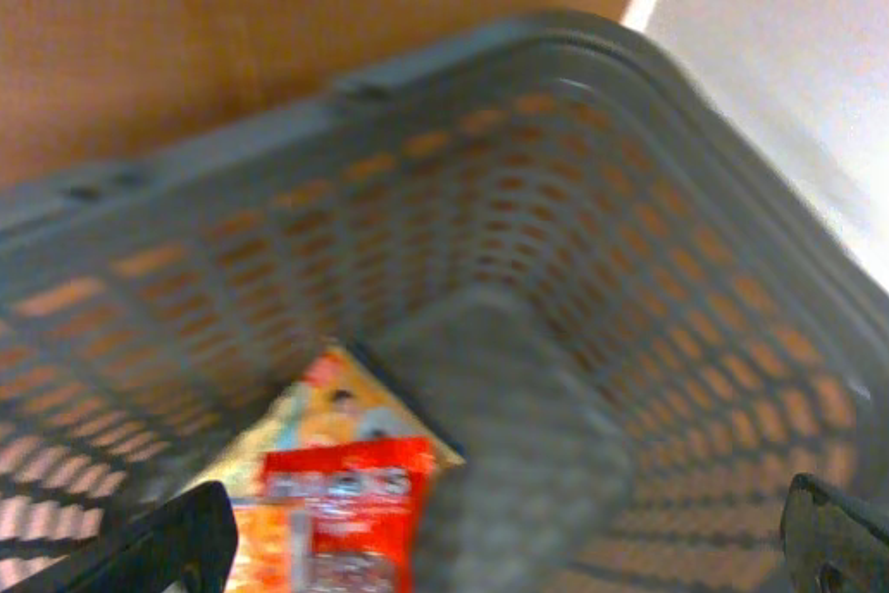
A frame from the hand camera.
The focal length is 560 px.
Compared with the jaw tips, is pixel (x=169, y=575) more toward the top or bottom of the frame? Pixel (x=169, y=575) is closer to the bottom edge than the jaw tips.
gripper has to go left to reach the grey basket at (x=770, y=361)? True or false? false
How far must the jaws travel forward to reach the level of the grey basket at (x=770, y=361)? For the fingertips to be even with the grey basket at (x=770, y=361), the arm must advance 7.7 inches.
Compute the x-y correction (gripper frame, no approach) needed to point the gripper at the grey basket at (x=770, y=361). The in-plane displacement from the gripper axis to the grey basket at (x=770, y=361) amounts to 5.7 inches to the right and 3.5 inches down.
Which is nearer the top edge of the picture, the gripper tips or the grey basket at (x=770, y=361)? The grey basket at (x=770, y=361) is closer to the top edge than the gripper tips.
